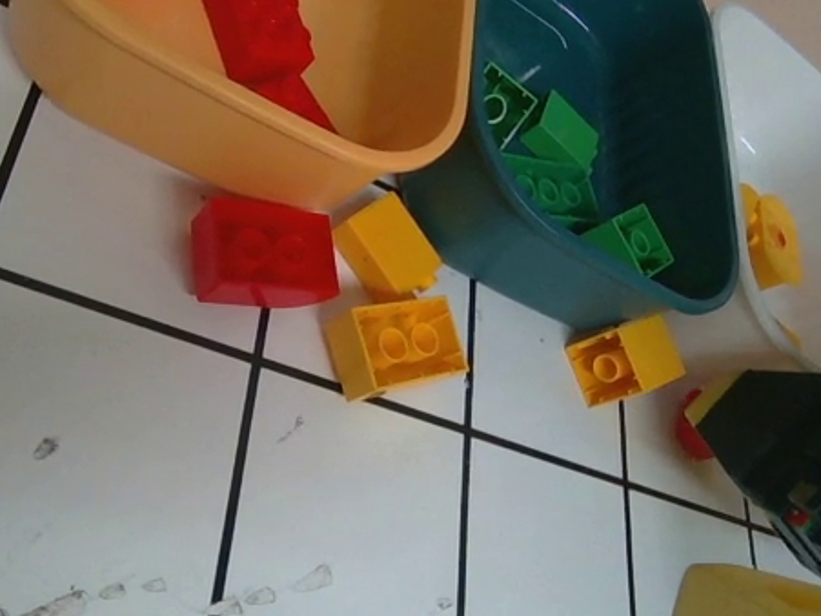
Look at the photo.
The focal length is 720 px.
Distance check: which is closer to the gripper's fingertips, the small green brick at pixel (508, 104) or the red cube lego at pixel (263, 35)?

red cube lego

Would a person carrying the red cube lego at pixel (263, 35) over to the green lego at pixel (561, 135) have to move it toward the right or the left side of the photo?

right

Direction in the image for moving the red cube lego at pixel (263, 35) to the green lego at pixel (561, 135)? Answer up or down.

down

